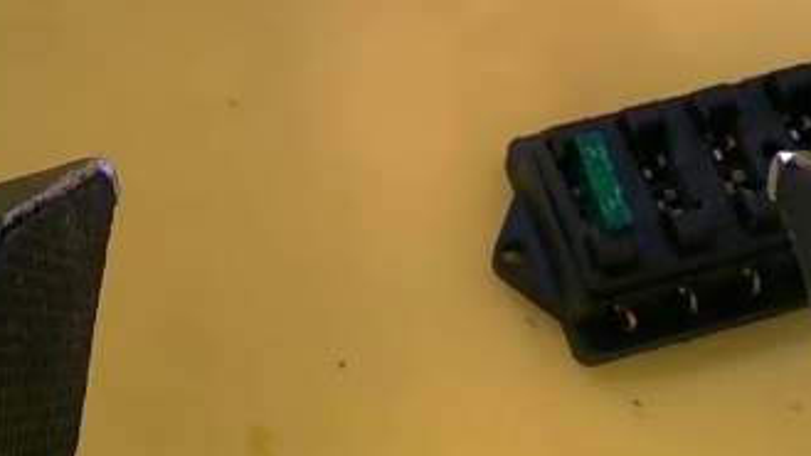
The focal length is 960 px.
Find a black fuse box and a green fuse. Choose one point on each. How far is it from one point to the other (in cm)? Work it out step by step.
Black fuse box: at (644, 235), depth ~ 18.1 cm
Green fuse: at (600, 186), depth ~ 18.3 cm
Offset in the image plane ~ 1.2 cm
Depth offset = 18.3 - 18.1 = 0.2 cm
Total distance = sqrt(offset in the image plane**2 + depth offset**2) = sqrt(1.2**2 + 0.2**2) = 1.2 cm
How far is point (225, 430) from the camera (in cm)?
19.4
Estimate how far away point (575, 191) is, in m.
0.190
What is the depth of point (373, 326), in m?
0.202
